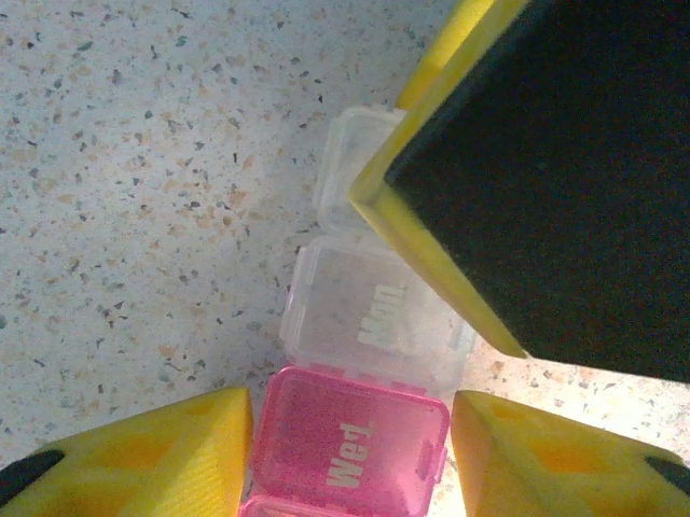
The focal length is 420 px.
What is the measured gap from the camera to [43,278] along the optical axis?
0.361 ft

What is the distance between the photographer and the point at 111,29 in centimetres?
11.1

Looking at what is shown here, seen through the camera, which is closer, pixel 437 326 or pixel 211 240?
pixel 437 326

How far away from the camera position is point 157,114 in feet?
0.364

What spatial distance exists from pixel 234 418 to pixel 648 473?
7.0 centimetres

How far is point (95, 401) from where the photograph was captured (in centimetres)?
11.0

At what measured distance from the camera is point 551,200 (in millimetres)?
39

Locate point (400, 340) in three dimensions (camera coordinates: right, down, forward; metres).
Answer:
(0.012, 0.018, 0.089)

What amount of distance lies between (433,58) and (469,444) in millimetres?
82

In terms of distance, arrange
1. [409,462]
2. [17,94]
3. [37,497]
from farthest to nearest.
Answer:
[17,94] → [409,462] → [37,497]

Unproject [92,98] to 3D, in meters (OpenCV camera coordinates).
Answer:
(-0.067, -0.043, 0.111)

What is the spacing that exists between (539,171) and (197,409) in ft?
0.235

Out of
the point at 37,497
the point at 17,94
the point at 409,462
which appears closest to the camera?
the point at 37,497

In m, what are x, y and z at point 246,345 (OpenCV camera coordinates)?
(-0.026, 0.023, 0.111)

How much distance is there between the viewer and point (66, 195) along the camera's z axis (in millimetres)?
110

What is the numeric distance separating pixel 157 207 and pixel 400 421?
0.081 m

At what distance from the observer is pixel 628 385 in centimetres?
11.3

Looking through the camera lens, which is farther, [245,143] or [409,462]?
[245,143]

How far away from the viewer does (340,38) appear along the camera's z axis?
11.2 cm

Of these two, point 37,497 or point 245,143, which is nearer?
point 37,497

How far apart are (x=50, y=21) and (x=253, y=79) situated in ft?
0.185

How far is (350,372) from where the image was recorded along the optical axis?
0.291 ft

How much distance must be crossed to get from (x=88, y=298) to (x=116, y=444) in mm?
56
